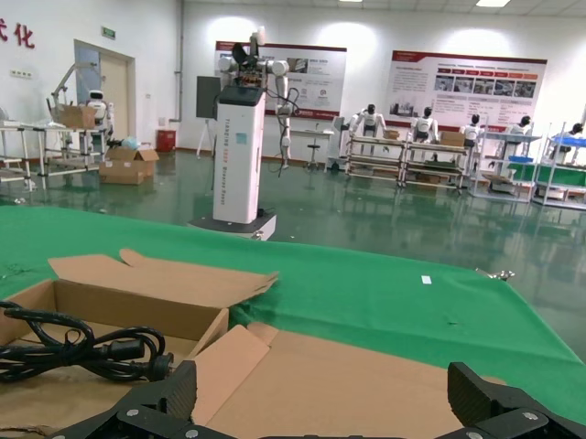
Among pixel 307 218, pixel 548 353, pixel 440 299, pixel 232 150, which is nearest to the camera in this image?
pixel 548 353

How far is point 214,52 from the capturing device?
662.5 centimetres

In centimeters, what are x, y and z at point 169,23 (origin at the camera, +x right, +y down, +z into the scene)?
(-232.0, -368.3, 658.9)

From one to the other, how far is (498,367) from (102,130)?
557.5cm

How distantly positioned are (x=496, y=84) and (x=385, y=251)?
4666 millimetres

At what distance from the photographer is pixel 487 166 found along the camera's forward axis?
590.7 centimetres

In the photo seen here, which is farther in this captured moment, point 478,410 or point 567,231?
point 567,231

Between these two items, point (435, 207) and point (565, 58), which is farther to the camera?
point (565, 58)

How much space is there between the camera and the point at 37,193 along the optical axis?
393.1 centimetres

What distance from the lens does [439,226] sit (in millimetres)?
4022

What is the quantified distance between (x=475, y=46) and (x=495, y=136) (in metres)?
1.588

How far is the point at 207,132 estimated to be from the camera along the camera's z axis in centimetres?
691.9

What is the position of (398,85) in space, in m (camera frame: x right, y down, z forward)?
(1.832, -2.407, 6.307)

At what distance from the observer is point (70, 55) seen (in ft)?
16.719

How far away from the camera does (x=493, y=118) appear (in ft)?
20.240

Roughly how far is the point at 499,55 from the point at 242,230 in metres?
5.854

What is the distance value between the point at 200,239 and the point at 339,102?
20.160ft

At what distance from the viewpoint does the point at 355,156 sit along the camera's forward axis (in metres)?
6.249

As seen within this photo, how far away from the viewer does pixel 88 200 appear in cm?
386.2

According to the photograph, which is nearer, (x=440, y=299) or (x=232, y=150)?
(x=440, y=299)

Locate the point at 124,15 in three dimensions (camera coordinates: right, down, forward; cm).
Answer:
(-275.4, -335.2, 574.7)

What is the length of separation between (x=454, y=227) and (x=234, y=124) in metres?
2.805

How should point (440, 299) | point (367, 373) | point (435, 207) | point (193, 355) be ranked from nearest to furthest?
1. point (193, 355)
2. point (367, 373)
3. point (440, 299)
4. point (435, 207)
